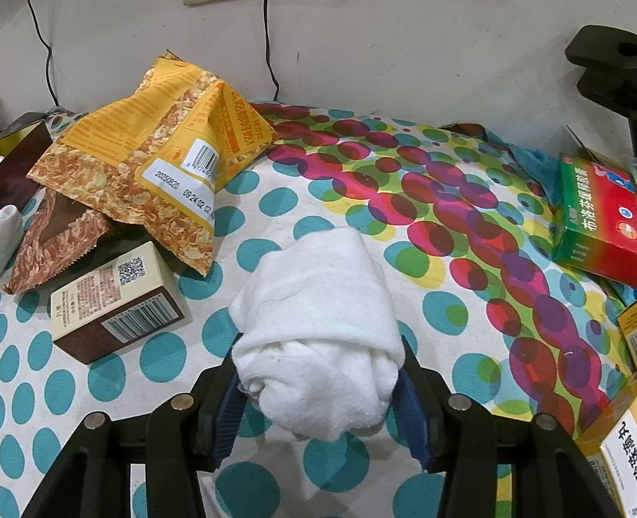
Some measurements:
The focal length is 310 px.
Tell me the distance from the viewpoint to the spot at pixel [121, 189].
12.5cm.

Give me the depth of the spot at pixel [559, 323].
13.0cm.

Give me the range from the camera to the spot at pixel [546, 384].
Maybe 10.9cm.

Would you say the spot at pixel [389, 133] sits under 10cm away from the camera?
no

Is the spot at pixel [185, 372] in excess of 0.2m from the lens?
no

